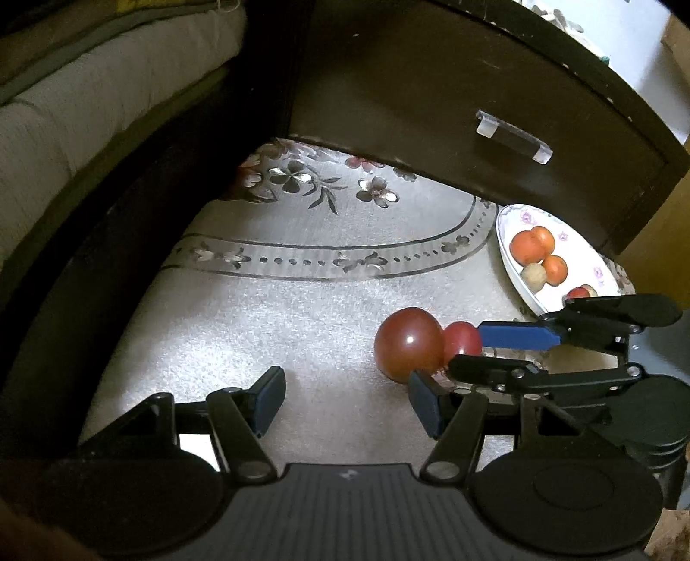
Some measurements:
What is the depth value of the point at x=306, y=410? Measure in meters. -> 0.161 meters
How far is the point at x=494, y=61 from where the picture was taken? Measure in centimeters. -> 21.2 centimeters
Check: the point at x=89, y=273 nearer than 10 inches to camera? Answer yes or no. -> Yes
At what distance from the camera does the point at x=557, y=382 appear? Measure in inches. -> 4.7 inches
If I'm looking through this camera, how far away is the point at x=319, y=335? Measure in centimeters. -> 19.1 centimeters
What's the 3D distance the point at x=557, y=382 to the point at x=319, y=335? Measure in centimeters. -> 13.4 centimeters
